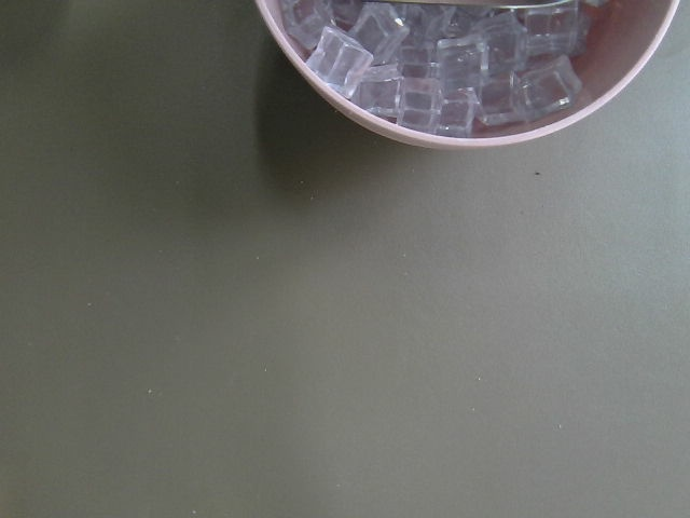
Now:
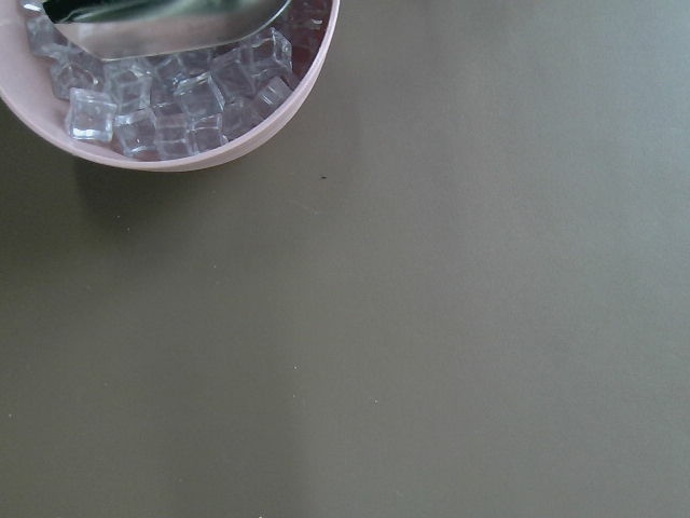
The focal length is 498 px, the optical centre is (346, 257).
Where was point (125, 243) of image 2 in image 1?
[306, 212]
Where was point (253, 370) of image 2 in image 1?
[432, 375]
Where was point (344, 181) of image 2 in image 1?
[558, 181]
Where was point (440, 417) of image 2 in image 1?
[621, 450]
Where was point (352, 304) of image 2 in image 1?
[547, 318]
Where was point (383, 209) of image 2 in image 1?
[595, 219]
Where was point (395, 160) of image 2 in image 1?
[616, 166]
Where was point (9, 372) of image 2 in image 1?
[153, 340]
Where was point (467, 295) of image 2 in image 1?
[669, 325]
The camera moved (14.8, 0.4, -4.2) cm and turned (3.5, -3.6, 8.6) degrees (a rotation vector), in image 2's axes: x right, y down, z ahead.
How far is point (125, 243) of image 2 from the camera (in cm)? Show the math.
Match in image 1: (306, 212)
Lens distortion: small
Corrected for the turn = (306, 212) rotated by (-3.5, 3.6, -8.6) degrees = (333, 247)
Disparity in x = 333 − 125 = 208 px
Pixels from centre = 333 − 346 = -13 px
Depth = (focal length × move right − pixels from centre × move ahead) ÷ disparity = (498 × 14.8 − (-13) × (-4.2)) ÷ 208 = (7370.4 − 54.6) ÷ 208 = 7315.8 ÷ 208 = 35.2 cm
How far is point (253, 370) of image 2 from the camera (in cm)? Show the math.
Match in image 1: (432, 375)
Lens distortion: small
Corrected for the turn = (432, 375) rotated by (-3.5, 3.6, -8.6) degrees = (486, 392)
Disparity in x = 486 − 253 = 233 px
Pixels from centre = 486 − 346 = 140 px
Depth = (focal length × move right − pixels from centre × move ahead) ÷ disparity = (498 × 14.8 − 140 × (-4.2)) ÷ 233 = (7370.4 − (-588)) ÷ 233 = 7958.4 ÷ 233 = 34.2 cm
